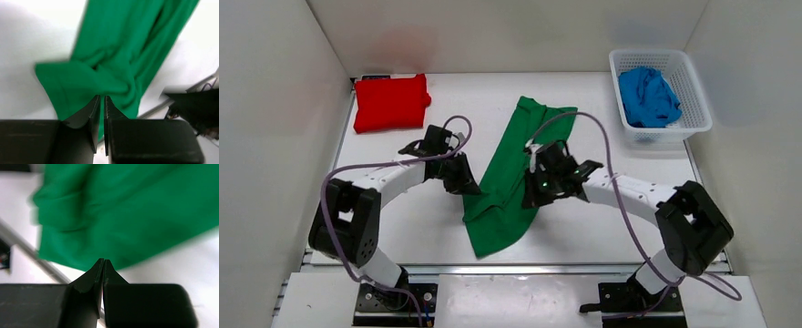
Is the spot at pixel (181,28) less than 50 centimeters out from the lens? Yes.
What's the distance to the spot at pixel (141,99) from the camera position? 31.2 centimeters.
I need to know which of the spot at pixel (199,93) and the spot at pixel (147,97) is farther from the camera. The spot at pixel (147,97).
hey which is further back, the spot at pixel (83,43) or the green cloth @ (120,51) The green cloth @ (120,51).
